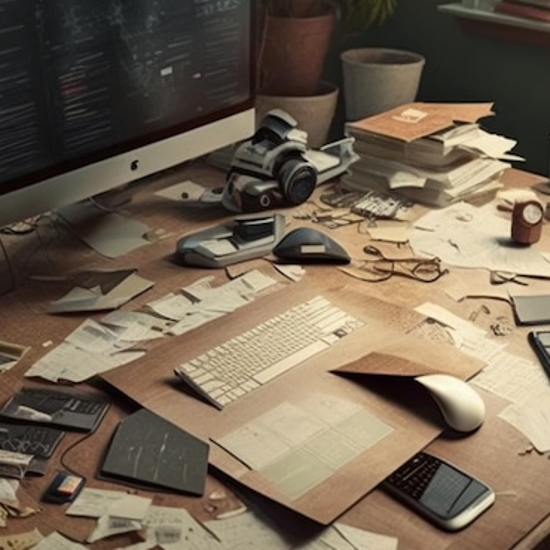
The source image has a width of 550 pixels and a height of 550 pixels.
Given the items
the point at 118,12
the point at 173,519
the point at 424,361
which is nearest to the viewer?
the point at 173,519

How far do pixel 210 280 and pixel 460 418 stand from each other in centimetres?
59

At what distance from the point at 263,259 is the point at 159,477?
27.1 inches

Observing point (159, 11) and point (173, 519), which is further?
point (159, 11)

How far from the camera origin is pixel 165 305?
1694mm

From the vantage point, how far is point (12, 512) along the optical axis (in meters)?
1.22

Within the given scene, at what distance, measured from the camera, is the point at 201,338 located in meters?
1.57

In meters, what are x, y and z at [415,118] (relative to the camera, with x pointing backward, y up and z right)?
(-2.18, 0.34, 0.30)

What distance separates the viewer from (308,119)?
2.66m

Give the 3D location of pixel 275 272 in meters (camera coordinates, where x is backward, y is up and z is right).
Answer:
(-1.82, 0.00, 0.00)

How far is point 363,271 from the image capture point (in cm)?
183

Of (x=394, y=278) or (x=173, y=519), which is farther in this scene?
(x=394, y=278)

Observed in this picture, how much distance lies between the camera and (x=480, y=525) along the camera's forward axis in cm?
121

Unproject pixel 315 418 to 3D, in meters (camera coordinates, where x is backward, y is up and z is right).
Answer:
(-1.38, -0.20, 0.06)

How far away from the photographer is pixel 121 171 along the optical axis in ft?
6.20

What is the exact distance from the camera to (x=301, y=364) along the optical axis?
1514mm

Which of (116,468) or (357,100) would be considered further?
(357,100)

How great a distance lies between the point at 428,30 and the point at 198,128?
1.24 meters

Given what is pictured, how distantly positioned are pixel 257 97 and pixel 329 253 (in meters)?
0.89

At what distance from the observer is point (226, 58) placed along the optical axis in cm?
202

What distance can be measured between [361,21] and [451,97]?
365 millimetres

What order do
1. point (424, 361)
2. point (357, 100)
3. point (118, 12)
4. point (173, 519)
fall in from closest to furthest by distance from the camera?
point (173, 519) < point (424, 361) < point (118, 12) < point (357, 100)

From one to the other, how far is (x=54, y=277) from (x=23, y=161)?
0.22 metres
